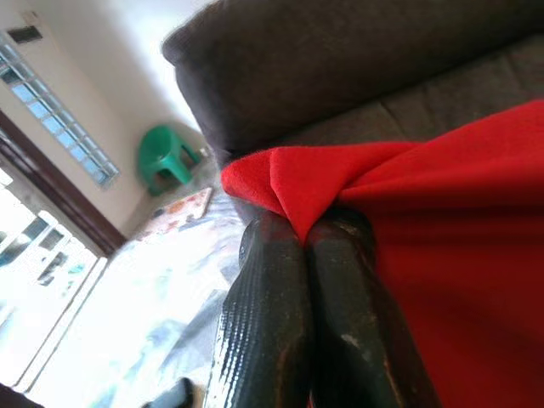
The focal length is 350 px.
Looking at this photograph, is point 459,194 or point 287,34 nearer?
point 459,194

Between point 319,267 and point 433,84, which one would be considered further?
point 433,84

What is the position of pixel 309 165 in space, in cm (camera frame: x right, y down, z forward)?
(0.9, -0.9, 8.6)

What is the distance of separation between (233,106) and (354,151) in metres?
0.418

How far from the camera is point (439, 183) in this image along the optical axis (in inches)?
3.28

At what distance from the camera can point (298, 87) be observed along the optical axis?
18.01 inches

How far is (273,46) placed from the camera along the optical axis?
438 mm

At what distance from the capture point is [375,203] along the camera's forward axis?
0.282 feet

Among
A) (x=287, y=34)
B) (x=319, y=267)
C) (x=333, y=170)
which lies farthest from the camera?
(x=287, y=34)

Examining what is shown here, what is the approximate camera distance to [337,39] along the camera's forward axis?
0.421 metres

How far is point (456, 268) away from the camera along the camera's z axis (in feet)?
0.299

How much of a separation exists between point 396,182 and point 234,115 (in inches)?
16.96

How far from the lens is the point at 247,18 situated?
0.434 meters

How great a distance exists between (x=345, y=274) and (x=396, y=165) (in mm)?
40

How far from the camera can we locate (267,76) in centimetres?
45.6

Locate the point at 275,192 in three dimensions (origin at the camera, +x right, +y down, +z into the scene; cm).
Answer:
(0.0, -0.2, 8.1)

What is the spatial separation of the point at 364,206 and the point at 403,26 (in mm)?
405

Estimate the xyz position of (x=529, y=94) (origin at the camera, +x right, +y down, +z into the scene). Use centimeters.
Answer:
(31.8, -13.4, 42.9)

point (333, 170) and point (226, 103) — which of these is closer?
point (333, 170)

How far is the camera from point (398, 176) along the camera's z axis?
0.087 meters

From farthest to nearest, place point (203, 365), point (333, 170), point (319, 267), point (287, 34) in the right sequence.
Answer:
point (203, 365)
point (287, 34)
point (333, 170)
point (319, 267)

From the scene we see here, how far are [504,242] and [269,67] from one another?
41.2 centimetres

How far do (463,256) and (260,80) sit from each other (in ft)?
1.359
